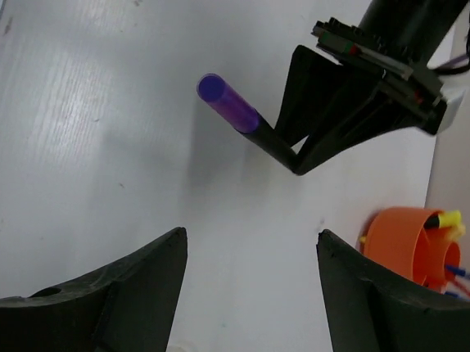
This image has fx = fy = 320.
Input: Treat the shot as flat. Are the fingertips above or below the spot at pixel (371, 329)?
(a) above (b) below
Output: (a)
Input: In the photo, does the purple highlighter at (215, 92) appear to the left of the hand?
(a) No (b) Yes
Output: (b)
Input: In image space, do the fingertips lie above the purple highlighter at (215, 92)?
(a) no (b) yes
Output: (a)
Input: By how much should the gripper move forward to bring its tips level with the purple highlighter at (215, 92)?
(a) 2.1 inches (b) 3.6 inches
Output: (a)
